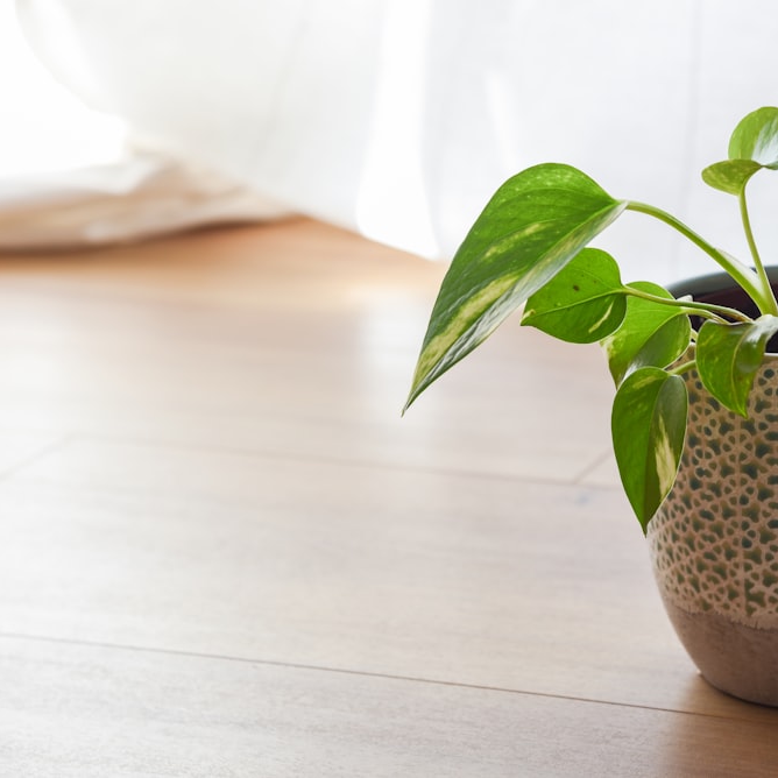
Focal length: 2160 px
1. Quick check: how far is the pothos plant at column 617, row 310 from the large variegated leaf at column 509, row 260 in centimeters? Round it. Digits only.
7
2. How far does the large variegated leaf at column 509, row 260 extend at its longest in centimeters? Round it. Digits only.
11
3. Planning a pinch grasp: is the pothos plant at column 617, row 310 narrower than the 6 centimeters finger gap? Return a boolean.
false
